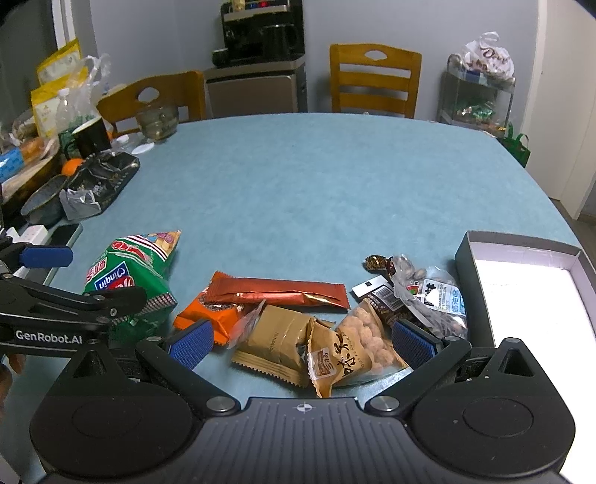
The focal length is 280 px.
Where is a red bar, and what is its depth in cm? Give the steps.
Pixel: (279, 292)
Edge pixels: (207, 289), (346, 296)
Span in pixels = √((346 - 207)² + (296 - 289)²) = 139 px
Physical span ≈ 12.4 cm
Depth = focal length × physical span / span in pixels = 280 × 12.4 / 139 = 25.0 cm
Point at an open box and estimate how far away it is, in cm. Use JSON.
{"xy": [522, 282], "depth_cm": 24.0}
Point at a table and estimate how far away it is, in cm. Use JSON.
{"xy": [317, 178], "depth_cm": 39.2}
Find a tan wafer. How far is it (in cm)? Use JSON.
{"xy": [275, 339], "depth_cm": 19.1}
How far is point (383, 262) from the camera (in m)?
0.26
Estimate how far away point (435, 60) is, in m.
1.07
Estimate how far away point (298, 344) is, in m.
0.19
